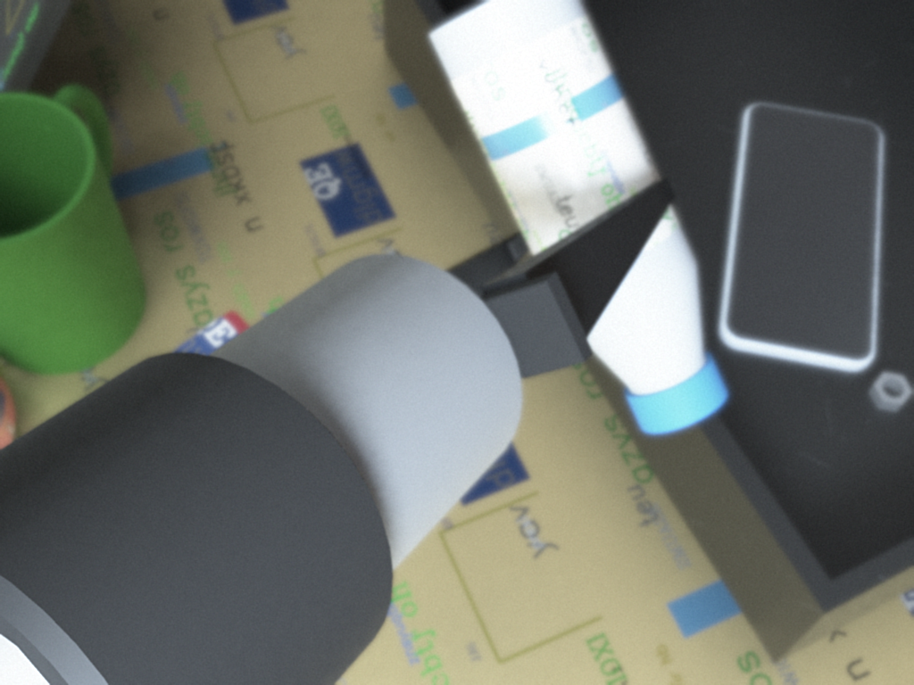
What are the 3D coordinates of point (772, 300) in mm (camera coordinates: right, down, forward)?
(160, -22, 607)

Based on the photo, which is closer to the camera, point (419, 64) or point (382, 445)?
point (382, 445)

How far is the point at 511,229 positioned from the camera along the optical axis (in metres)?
0.618

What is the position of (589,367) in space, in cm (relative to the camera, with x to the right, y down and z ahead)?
(6.6, 1.2, 59.2)

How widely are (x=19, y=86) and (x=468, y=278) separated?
0.326m

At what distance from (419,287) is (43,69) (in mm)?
500

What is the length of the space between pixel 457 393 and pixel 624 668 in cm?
31.2

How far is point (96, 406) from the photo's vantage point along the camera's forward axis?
0.680 ft

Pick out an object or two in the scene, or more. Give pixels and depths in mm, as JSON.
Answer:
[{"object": "nut", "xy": [894, 384], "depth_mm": 590}, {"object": "phone", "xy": [804, 238], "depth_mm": 626}]

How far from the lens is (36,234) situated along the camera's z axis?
1.618 feet

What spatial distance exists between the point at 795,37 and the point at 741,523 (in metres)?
0.339

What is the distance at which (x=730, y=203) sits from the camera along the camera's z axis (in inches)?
25.44

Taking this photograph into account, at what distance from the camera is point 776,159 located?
652 mm

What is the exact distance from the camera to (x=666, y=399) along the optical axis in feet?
1.213

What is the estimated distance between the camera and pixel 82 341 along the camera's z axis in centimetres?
56.9

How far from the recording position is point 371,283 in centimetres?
26.1

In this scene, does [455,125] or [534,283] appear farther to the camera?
[455,125]

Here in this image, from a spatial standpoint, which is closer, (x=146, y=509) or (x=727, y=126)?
(x=146, y=509)
